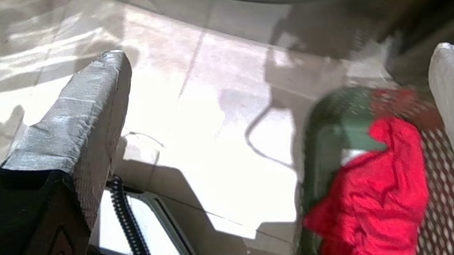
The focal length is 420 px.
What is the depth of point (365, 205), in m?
0.78
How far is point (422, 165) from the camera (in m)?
0.78
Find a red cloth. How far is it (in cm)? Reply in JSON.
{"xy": [366, 217], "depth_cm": 76.9}
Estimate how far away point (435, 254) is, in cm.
71.1
